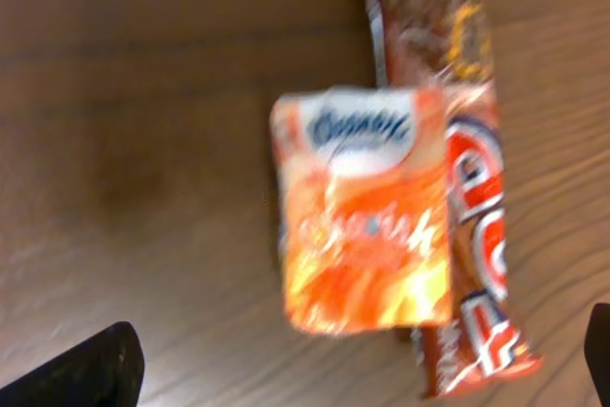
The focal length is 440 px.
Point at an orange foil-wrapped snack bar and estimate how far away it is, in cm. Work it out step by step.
Position in the image: (360, 150)
Opposite edges: (355, 90), (373, 329)
Size in the image = √((373 - 355)² + (329 - 90)²) = 240 px
Real size ≈ 7.2 cm
Depth = focal length · real size / size in the image = 440 · 7.2 / 240 = 13.2 cm
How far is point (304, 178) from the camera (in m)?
0.129
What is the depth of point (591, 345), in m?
0.094
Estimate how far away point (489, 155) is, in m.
0.151
